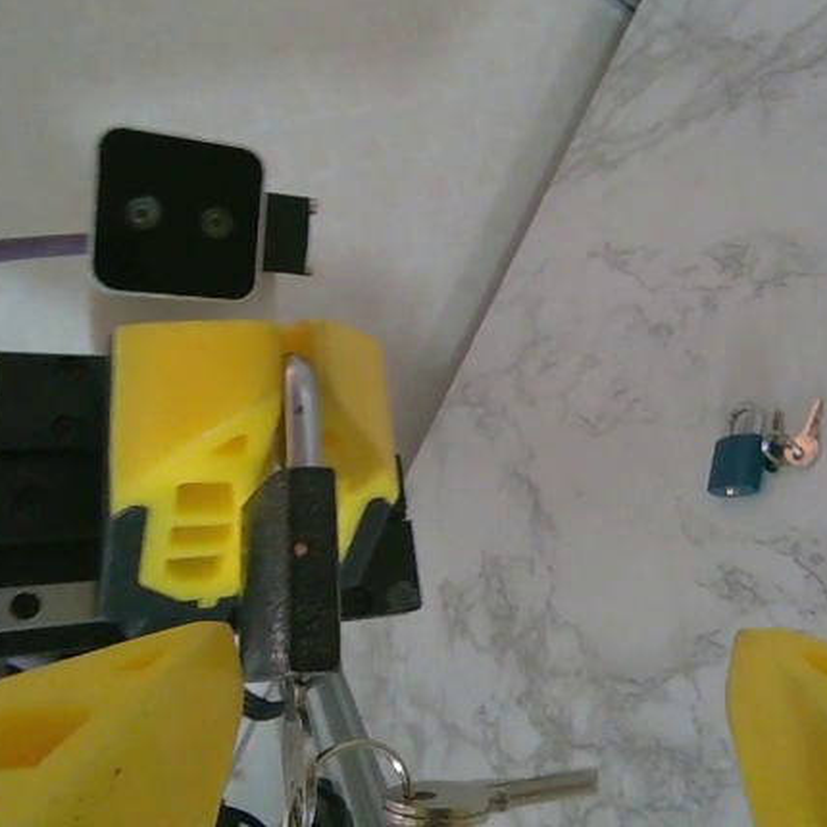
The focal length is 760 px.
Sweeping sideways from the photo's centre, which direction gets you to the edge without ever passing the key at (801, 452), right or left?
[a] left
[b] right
[a] left
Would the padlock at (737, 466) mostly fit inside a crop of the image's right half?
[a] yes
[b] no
[a] yes
